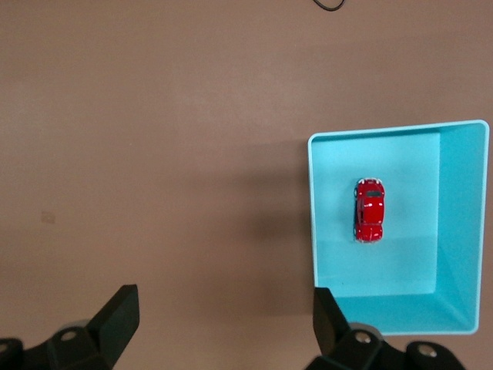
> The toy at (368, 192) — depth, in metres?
Approx. 0.493 m.
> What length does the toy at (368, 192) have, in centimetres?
Approx. 10.9 cm.
